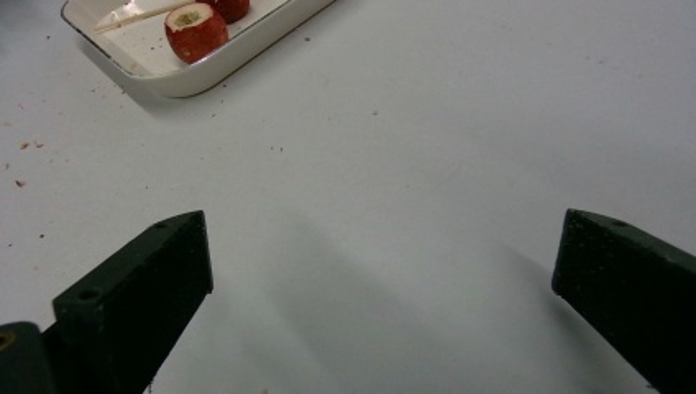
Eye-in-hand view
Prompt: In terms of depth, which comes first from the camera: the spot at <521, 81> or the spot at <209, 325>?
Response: the spot at <209, 325>

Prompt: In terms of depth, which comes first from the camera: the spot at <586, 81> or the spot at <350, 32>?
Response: the spot at <586, 81>

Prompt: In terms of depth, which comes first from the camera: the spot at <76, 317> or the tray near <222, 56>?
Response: the spot at <76, 317>

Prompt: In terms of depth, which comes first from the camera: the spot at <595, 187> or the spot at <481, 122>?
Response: the spot at <595, 187>

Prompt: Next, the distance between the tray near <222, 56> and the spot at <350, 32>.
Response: 6.7 centimetres

